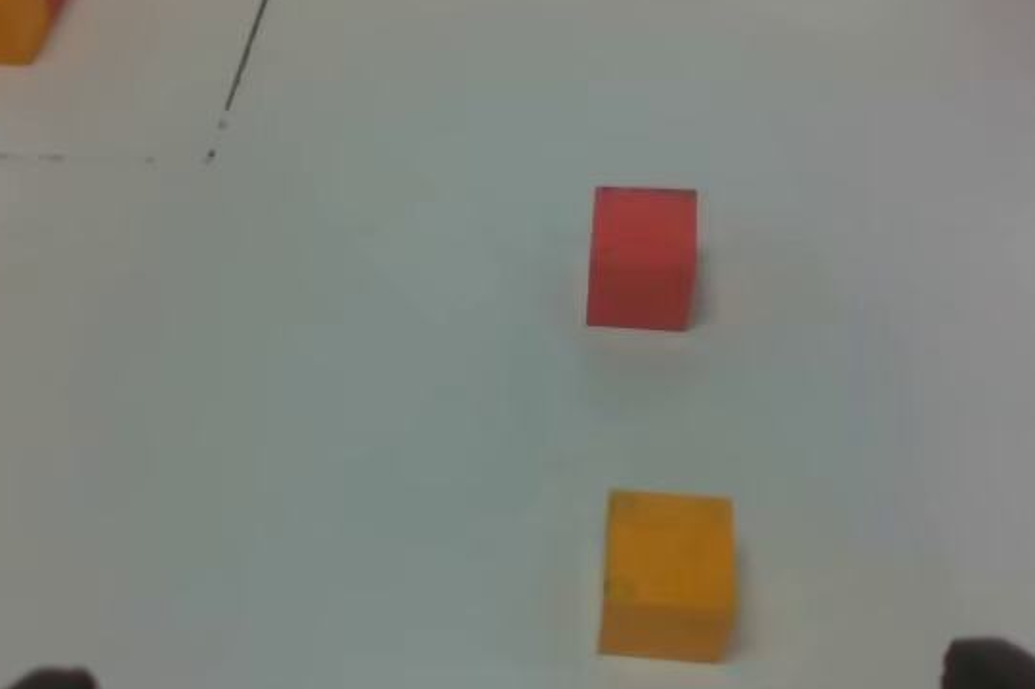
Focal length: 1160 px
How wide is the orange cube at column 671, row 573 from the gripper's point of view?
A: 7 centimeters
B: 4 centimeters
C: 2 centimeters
B
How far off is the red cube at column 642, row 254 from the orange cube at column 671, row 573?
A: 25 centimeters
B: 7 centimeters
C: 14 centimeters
C
